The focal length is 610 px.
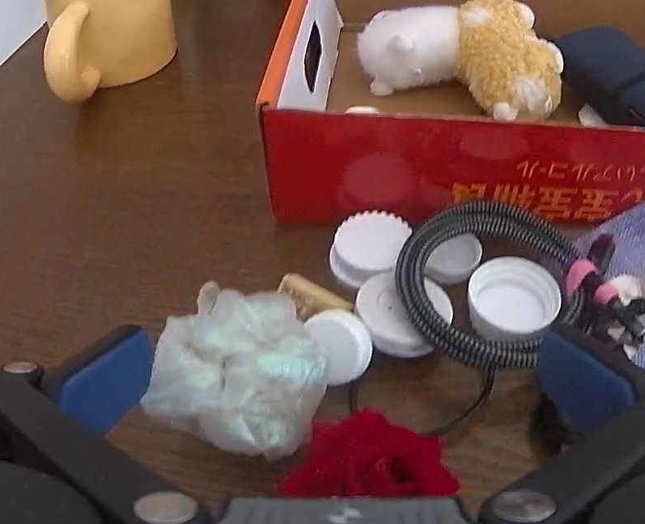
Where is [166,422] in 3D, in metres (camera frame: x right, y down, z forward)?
(-0.054, 0.057, 0.205)

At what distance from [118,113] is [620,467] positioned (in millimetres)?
393

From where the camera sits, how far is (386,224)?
11.29 inches

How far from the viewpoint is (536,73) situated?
0.328m

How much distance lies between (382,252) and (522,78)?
0.145 meters

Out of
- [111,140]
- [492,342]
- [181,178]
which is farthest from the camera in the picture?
[111,140]

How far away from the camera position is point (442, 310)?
0.248 metres

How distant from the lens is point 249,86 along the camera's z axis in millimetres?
410

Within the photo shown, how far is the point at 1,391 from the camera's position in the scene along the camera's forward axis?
85 millimetres

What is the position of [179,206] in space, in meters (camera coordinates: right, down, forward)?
(-0.078, -0.029, 0.326)

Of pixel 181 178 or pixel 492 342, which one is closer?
pixel 492 342

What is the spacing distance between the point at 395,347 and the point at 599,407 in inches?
5.38

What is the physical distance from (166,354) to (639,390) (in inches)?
6.06

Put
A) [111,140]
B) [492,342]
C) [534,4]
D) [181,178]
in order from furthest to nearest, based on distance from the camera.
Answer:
1. [534,4]
2. [111,140]
3. [181,178]
4. [492,342]

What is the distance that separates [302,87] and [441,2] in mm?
182

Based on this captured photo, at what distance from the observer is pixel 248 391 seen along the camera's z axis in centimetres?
19.7

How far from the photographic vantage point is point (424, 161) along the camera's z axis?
0.885 feet

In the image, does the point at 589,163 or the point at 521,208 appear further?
the point at 521,208

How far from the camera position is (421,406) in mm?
239

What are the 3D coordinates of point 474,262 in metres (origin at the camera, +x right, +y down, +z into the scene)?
(0.070, 0.001, 0.275)

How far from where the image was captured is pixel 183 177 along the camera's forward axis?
34.4 centimetres

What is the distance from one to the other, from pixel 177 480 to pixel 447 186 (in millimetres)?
176

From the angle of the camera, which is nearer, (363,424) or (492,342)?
(363,424)
